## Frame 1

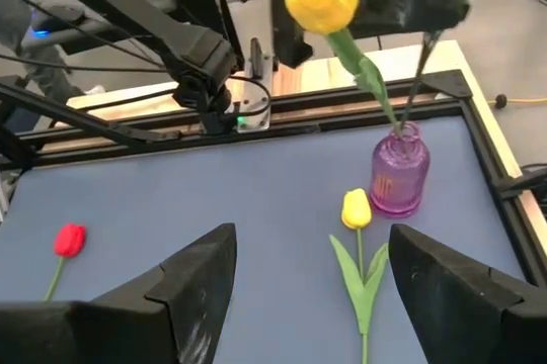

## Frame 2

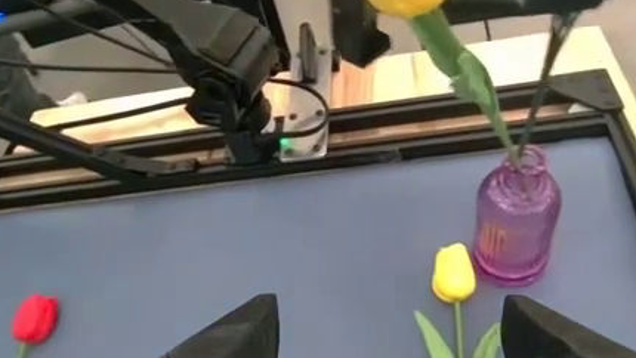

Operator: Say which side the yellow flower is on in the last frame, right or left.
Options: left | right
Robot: right
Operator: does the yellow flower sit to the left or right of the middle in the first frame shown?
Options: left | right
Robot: right
